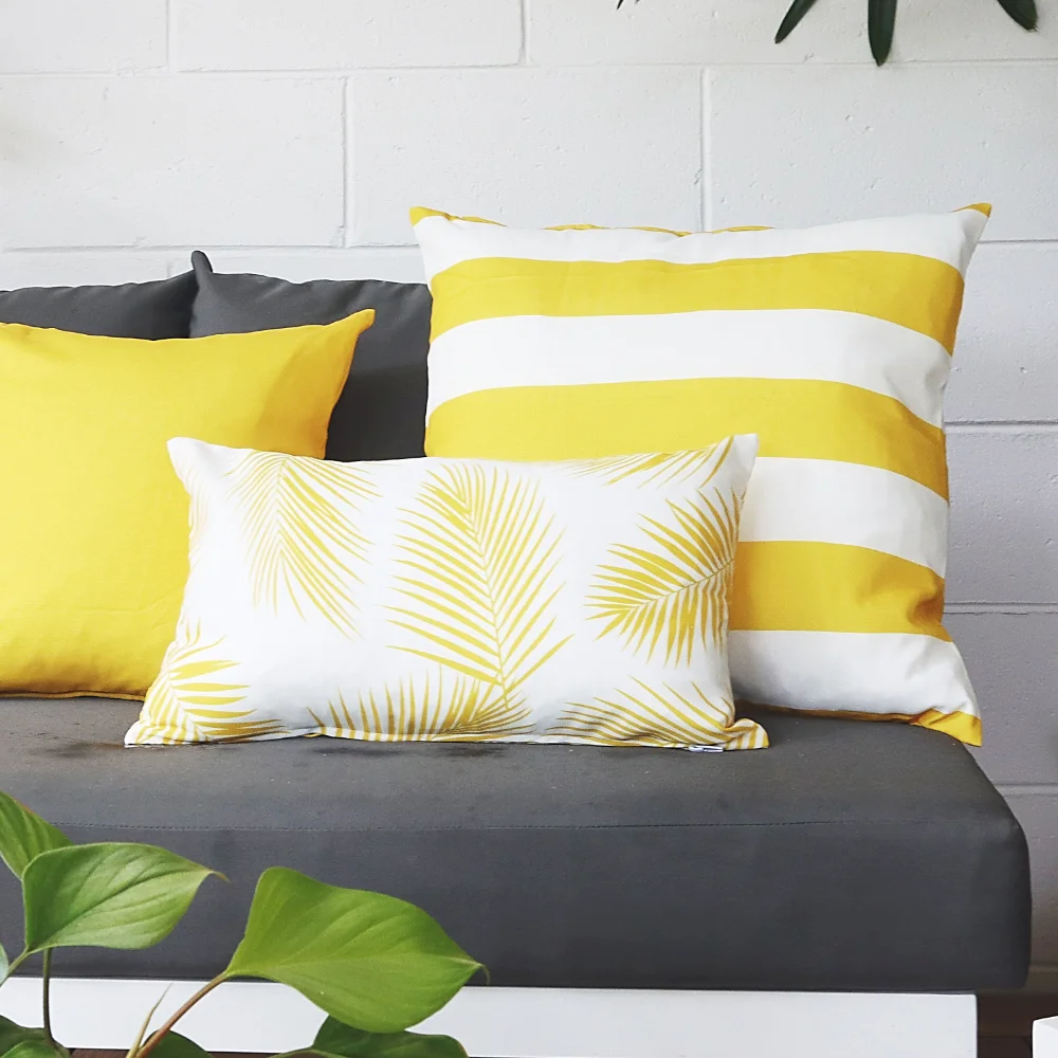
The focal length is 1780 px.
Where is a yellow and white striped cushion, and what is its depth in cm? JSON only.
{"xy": [725, 376], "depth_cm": 162.3}
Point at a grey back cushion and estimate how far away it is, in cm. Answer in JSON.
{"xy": [376, 359], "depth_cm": 186.3}
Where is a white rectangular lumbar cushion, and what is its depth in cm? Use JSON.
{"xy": [454, 600], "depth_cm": 146.8}
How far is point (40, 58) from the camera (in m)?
2.199
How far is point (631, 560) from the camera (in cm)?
147.2
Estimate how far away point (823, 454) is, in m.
1.590
